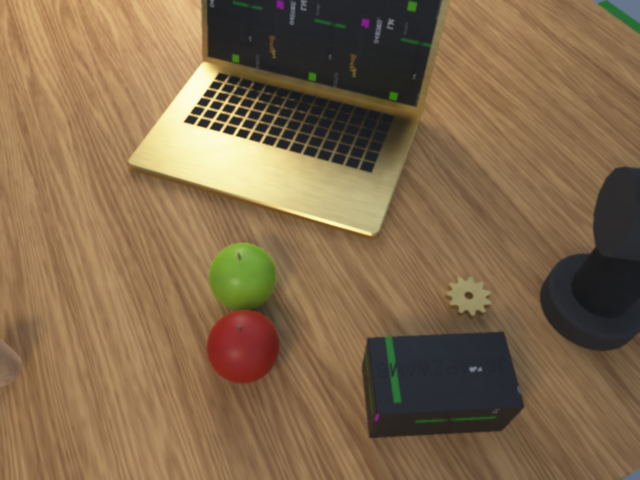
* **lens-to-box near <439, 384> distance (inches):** 18.5
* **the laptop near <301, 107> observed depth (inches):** 29.8
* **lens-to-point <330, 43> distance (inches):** 29.0
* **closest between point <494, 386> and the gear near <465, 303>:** point <494, 386>
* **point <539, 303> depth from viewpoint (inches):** 23.5
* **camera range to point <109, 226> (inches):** 25.5
